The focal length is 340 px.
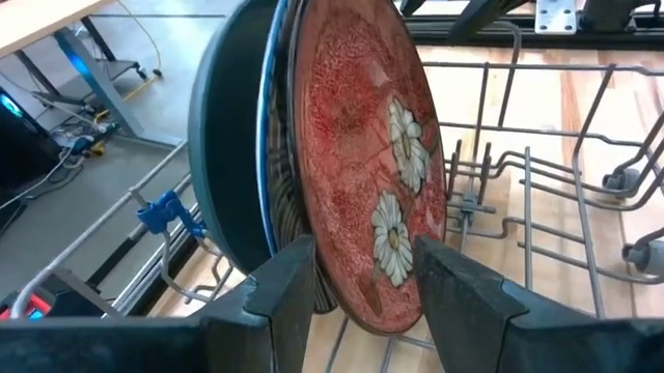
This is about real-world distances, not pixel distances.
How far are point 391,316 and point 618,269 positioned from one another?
0.636 feet

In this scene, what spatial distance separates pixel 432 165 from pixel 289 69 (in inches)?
7.44

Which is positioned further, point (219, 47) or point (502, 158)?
point (502, 158)

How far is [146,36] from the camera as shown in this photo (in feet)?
9.817

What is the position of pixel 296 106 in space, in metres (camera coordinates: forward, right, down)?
(0.127, -0.015, -0.032)

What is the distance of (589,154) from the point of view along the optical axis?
12.93 inches

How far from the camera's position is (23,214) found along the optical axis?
1.719m

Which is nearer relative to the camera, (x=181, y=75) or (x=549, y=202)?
(x=549, y=202)

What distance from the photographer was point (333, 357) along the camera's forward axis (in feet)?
0.785

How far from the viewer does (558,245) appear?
269mm

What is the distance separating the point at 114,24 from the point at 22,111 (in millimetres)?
1992

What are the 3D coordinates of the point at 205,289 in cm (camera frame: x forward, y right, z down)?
(29.2, -11.3, 8.7)

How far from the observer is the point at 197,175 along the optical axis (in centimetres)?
15.3

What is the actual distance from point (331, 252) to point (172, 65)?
9.585 feet

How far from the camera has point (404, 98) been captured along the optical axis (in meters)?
0.253

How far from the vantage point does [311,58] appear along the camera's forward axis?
0.150 meters

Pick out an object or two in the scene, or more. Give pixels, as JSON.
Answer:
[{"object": "dark teal plate", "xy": [233, 145]}]

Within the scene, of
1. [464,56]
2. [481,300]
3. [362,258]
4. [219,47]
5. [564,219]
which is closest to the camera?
[481,300]
